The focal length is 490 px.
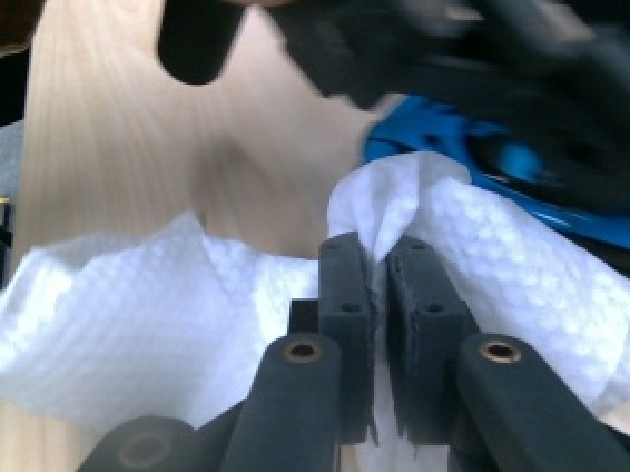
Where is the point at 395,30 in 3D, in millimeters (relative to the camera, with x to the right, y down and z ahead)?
(11, -28, 66)

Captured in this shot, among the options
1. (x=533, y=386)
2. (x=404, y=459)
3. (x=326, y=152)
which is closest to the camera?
(x=533, y=386)

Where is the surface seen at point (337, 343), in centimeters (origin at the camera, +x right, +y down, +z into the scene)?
(0.3, 1.5, 6.8)

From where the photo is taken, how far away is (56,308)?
92mm

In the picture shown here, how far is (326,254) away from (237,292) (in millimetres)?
25

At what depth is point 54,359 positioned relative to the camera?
89 mm

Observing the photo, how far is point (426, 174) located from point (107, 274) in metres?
0.065

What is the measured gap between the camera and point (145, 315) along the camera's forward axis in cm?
9.4

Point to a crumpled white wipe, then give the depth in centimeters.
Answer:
[192,301], 9.8 centimeters

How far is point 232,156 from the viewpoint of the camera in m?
0.187

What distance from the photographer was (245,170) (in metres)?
0.180

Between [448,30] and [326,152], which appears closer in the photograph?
[448,30]

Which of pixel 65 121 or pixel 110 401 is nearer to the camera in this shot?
pixel 110 401

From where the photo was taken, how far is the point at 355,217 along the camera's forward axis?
0.094 meters

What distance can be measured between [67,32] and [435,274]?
0.314m

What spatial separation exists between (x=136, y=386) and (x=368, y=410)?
48mm

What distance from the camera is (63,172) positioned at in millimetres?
212

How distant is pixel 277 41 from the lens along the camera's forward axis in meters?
0.231
